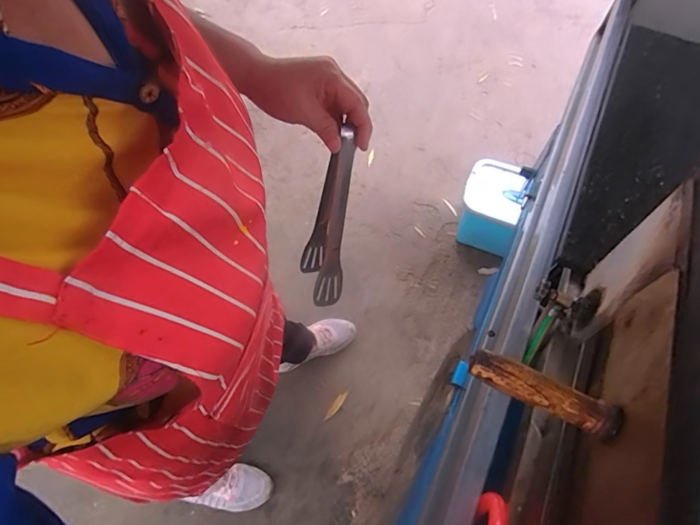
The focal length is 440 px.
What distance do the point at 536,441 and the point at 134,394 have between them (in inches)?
16.32

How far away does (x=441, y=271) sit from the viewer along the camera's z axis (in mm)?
1540

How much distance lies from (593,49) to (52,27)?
1207mm

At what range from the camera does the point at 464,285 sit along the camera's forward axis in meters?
1.494

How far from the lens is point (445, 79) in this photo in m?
2.216

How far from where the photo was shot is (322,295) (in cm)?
54.5

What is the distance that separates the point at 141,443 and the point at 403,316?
45.62 inches

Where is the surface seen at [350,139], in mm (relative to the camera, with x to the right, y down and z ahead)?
(0, -125, 449)

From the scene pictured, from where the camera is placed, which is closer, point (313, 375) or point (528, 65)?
point (313, 375)

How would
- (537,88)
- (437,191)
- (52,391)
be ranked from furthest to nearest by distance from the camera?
(537,88) > (437,191) > (52,391)

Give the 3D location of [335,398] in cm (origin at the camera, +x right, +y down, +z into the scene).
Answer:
(-4.2, 38.5, 124.8)

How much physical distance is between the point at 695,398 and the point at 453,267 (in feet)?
4.162

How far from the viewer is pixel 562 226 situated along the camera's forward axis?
0.649m

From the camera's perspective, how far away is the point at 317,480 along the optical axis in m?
1.156

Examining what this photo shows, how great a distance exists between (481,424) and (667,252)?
0.261 meters

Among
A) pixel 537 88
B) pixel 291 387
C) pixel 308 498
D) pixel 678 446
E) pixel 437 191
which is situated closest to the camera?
pixel 678 446

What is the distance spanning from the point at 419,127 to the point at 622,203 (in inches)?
57.61

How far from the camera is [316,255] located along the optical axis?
0.592m

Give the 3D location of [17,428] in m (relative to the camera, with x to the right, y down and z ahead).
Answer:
(-0.133, 0.067, 0.172)

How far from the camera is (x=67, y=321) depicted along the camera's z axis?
0.596 ft

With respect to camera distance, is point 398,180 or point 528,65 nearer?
point 398,180

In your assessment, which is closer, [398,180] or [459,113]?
[398,180]

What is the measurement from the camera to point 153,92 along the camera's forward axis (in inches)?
9.33
